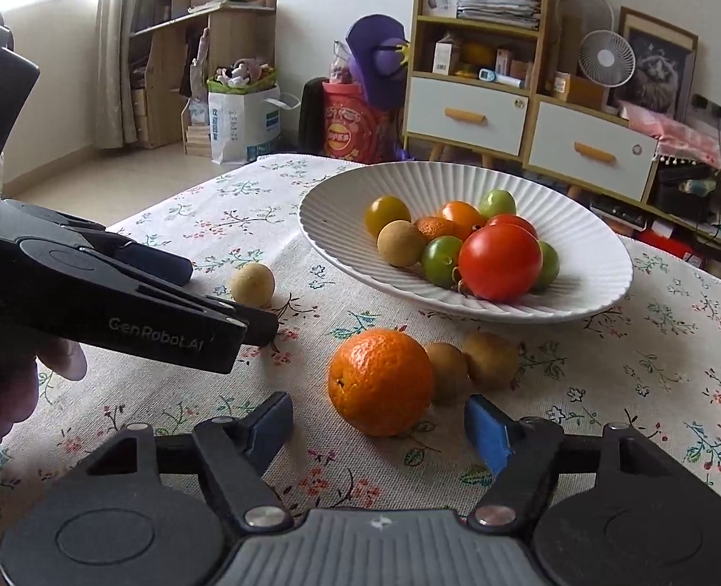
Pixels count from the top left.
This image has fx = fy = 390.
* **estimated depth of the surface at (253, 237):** 285 millimeters.
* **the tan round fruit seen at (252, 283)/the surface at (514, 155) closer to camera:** The tan round fruit seen at (252, 283).
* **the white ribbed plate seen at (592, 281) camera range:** 192 millimeters.
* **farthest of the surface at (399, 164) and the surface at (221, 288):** The surface at (399, 164).
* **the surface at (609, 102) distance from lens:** 924 millimeters.
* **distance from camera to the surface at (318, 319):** 210 millimeters.
